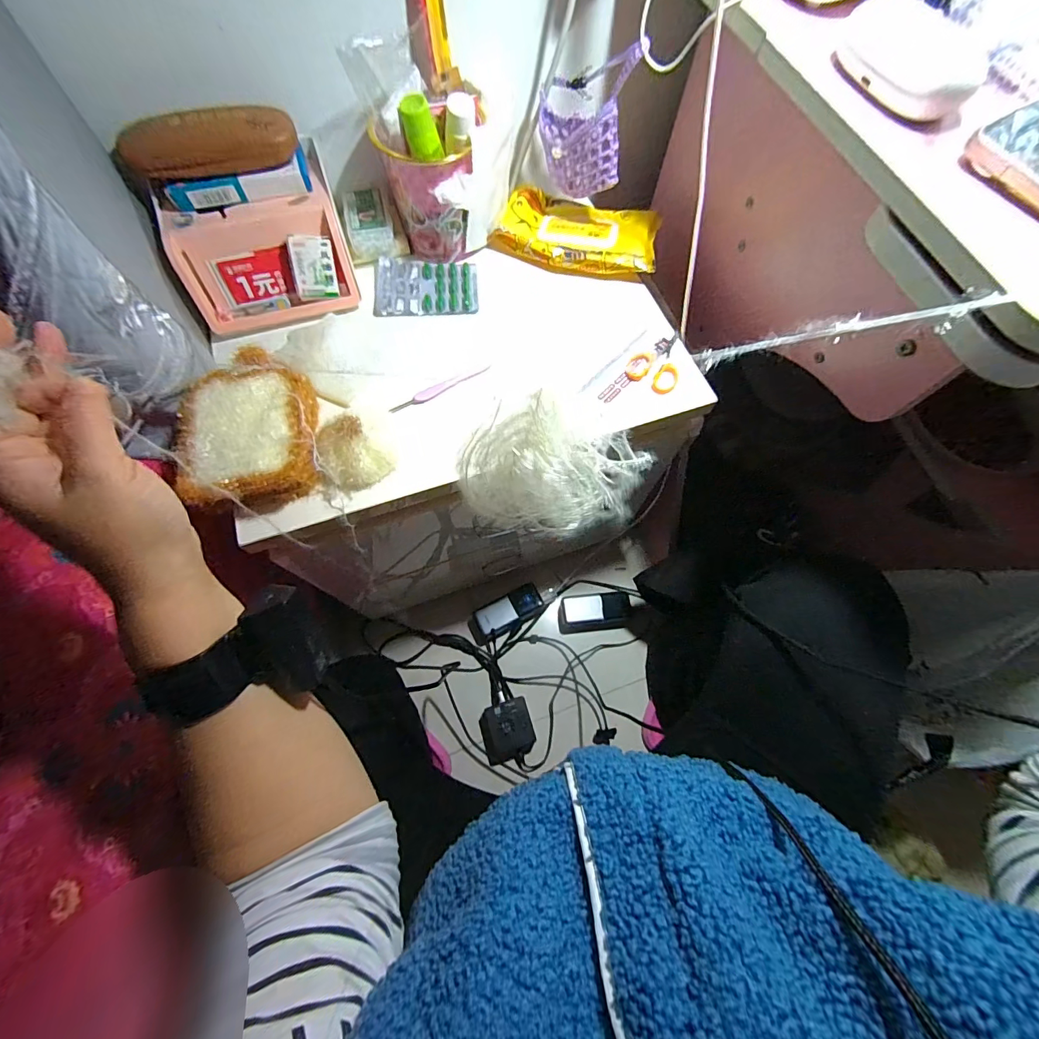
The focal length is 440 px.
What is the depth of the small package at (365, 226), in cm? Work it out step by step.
Opposite edges: (359, 189), (377, 259)
True span ≈ 8.5 cm
Span in pixels = √((377 − 359)² + (259 − 189)²) = 72 px
Depth = focal length × true span / span in pixels = 440 × 8.5 / 72 = 51.9 cm
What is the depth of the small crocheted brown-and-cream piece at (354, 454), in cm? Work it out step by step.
Opposite edges: (322, 425), (375, 485)
True span ≈ 7.5 cm
Span in pixels = √((375 − 322)² + (485 − 425)²) = 80 px
Depth = focal length × true span / span in pixels = 440 × 7.5 / 80 = 41.2 cm
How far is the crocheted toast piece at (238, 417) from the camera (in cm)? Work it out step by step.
Opposite edges: (252, 346), (252, 509)
True span ≈ 15.4 cm
Span in pixels = 509 − 346 = 163 px
Depth = focal length × true span / span in pixels = 440 × 15.4 / 163 = 41.6 cm
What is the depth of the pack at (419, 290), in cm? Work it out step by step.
Opposite edges: (374, 286), (477, 286)
True span ≈ 12.3 cm
Span in pixels = 477 − 374 = 103 px
Depth = focal length × true span / span in pixels = 440 × 12.3 / 103 = 52.5 cm
